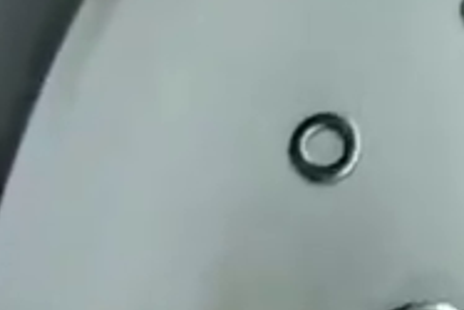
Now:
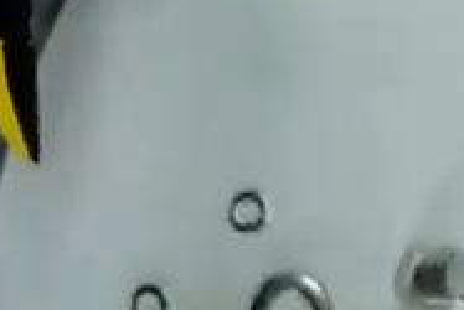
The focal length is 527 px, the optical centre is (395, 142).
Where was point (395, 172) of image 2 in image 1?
out of view
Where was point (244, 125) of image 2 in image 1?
out of view
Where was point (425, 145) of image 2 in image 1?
out of view
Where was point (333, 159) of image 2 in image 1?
out of view
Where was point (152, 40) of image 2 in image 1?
out of view
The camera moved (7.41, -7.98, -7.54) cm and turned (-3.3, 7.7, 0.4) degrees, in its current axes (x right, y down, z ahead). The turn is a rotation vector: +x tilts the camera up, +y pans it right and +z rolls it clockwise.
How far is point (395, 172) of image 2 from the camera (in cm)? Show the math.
Same point in image 1: out of view, so can't triangulate
Depth by eye ≈ 24.9 cm
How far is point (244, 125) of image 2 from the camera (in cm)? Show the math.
Same point in image 1: out of view, so can't triangulate
Depth by eye ≈ 24.5 cm
